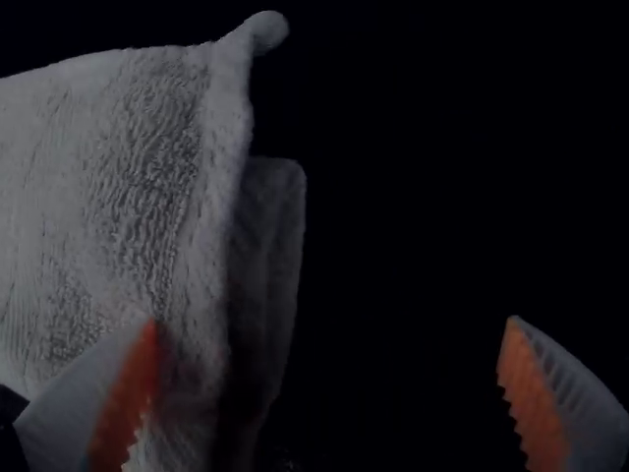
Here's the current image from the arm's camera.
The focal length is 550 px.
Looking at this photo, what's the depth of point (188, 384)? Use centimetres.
12.0 cm or so.

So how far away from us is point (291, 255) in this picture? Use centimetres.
I'd estimate 13.2 cm.

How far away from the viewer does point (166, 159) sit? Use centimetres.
Somewhere near 13.1 cm.

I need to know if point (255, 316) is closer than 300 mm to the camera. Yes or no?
Yes.

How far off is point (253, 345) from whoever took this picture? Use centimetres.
It's 12.5 cm away.

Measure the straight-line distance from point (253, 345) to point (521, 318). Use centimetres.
Roughly 6.4 cm.

